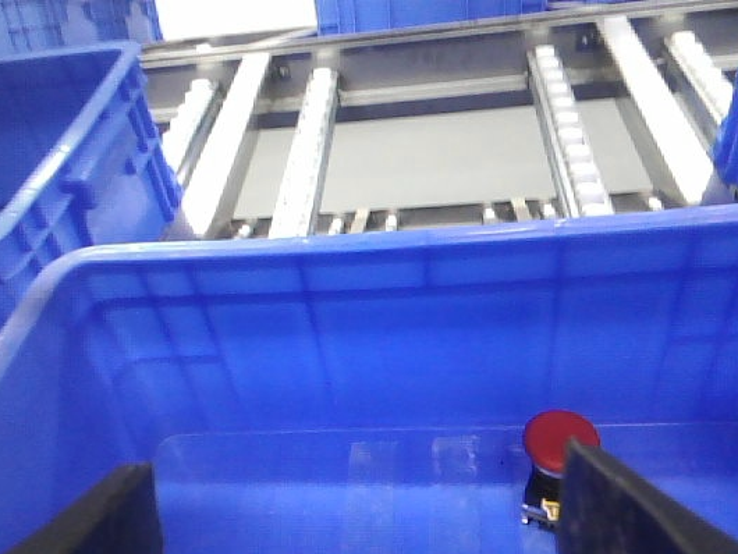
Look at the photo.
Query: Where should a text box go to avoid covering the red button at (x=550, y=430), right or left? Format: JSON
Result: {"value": "left"}
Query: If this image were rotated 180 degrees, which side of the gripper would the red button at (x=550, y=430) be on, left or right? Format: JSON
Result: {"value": "left"}
